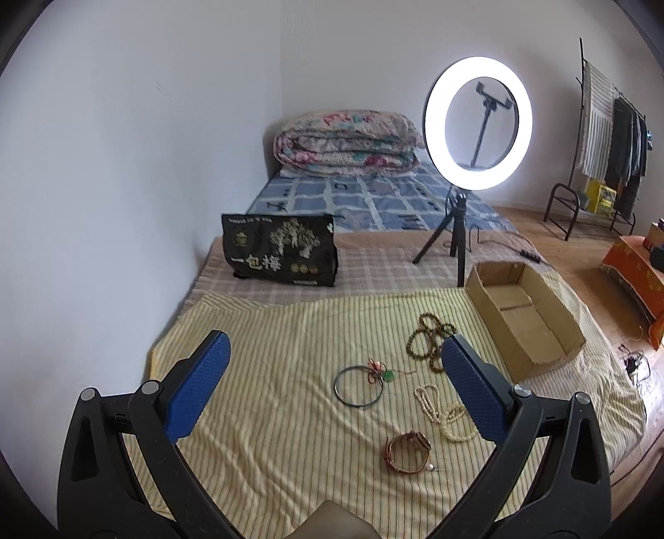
The photo places the black printed bag @ (280, 255) at a depth of 50 cm.
Between the spot at pixel (417, 454) and the folded quilt @ (347, 143), the one that comes first in depth is the spot at pixel (417, 454).
As for the yellow striped cloth @ (270, 373) and the empty cardboard box @ (525, 315), the farther away is the empty cardboard box.
The 3D distance between the spot at pixel (302, 381) and the yellow striped cloth @ (270, 373) comes to 5 cm.
The spot at pixel (254, 178) has a depth from the camera of 100 cm.
Comparing how far the spot at pixel (533, 234) and the spot at pixel (213, 265) are from the camera, the nearer is the spot at pixel (213, 265).
